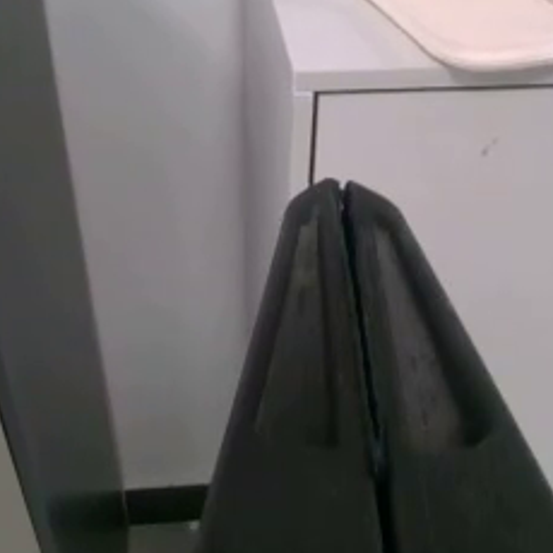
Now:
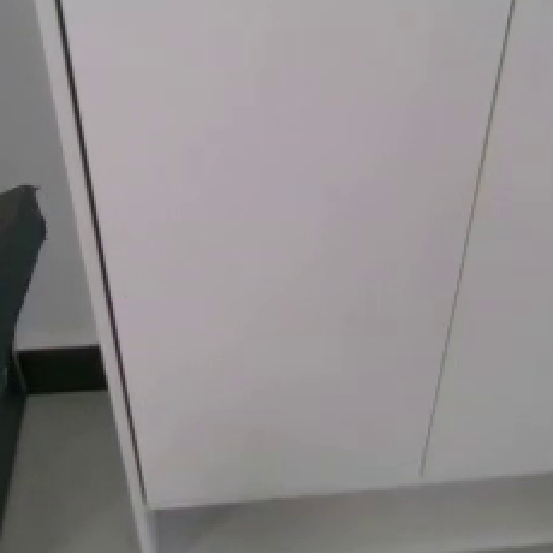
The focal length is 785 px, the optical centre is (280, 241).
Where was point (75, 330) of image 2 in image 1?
[184, 472]
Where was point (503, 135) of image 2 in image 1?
out of view
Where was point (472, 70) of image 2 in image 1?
out of view
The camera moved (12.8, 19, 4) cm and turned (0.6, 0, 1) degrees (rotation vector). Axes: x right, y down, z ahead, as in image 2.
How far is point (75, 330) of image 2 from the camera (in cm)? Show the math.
Same point in image 1: (184, 472)
Lens distortion: small
Without the rotation = (184, 472) rotated by (-0.6, 0, -1) degrees = (188, 483)
Parallax in y = 483 - 330 = 153 px
Pixels from centre = 483 - 241 = 242 px
Depth = (focal length * move down - pixels from centre * move ahead) / parallax = (785 * 19 - 242 * 4) / 153 = (14915 - 968) / 153 = 13947 / 153 = 91.2 cm
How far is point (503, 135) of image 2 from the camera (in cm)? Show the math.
Same point in image 1: out of view, so can't triangulate
Depth by eye ~ 49.7 cm
